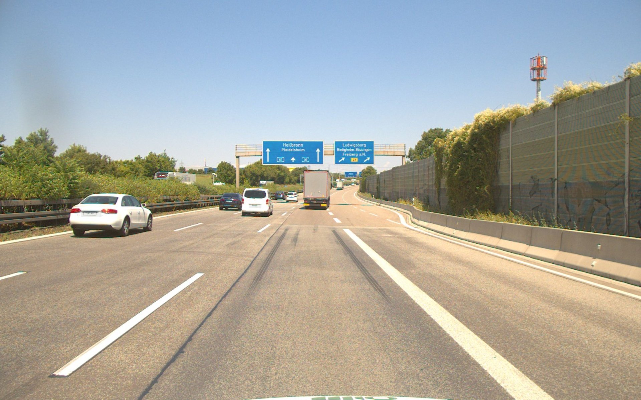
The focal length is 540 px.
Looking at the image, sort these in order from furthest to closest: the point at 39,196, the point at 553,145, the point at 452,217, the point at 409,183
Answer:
the point at 409,183 > the point at 452,217 > the point at 39,196 > the point at 553,145

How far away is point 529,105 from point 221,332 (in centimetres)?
1695

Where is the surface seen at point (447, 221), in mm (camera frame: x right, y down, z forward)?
(5596, 1073, 24847)

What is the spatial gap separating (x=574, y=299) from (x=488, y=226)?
11.0 metres

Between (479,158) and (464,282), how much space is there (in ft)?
53.8

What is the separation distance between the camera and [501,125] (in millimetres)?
23113

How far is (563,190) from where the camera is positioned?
17837 mm

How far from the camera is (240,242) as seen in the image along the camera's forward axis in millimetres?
17905

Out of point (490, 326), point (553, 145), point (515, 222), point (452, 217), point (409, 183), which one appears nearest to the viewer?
point (490, 326)

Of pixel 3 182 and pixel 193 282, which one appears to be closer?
pixel 193 282

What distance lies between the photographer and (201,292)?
28.1 ft

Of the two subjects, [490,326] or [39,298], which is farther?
[39,298]

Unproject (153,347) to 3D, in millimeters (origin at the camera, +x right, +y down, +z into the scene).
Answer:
(-1759, 1464, 5491)

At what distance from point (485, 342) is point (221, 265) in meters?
7.29

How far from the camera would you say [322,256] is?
13.9 m

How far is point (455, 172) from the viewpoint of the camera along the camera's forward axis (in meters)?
26.9

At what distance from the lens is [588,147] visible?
16.2 meters

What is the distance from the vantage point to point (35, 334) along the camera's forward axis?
595 cm

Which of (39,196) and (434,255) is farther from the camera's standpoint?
(39,196)

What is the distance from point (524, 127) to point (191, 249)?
1339cm

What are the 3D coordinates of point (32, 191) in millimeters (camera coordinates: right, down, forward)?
(-10471, -166, 19277)

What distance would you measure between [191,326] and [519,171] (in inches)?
703

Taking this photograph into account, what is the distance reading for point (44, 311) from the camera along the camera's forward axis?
706cm
